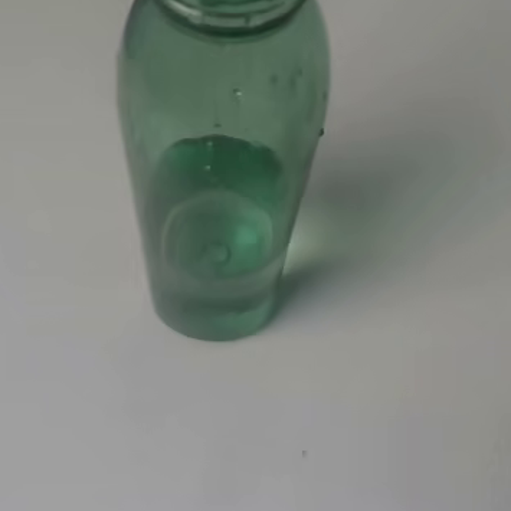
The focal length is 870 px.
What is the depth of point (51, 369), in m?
0.361
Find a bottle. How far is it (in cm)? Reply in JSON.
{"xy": [225, 51], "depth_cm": 22.5}
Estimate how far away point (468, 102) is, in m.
0.440
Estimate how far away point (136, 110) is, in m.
0.249
